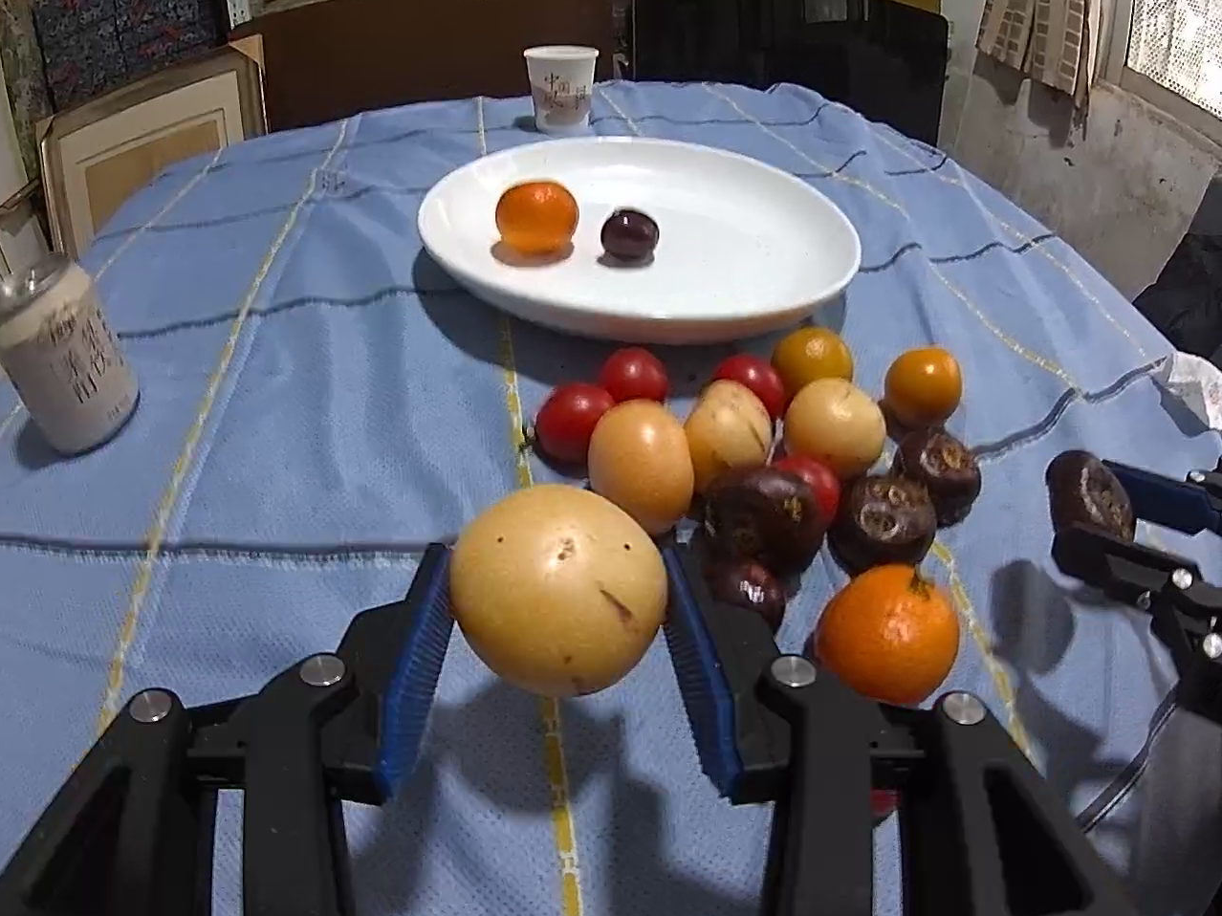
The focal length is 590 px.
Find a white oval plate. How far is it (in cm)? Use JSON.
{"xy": [755, 283], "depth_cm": 31.0}
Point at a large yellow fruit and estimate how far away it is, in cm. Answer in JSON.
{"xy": [558, 588], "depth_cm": 9.8}
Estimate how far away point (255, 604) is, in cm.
18.0
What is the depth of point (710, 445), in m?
0.192
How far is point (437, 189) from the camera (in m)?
0.340
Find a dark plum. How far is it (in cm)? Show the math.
Location: (628, 233)
Edges: (624, 267), (634, 210)
Size in the image = √((634 − 624)² + (267 − 210)²) = 58 px
Physical size ≈ 3.2 cm
Depth = focal length × physical size / size in the image = 590 × 3.2 / 58 = 32.6 cm
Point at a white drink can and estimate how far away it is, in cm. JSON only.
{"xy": [61, 358], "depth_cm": 20.1}
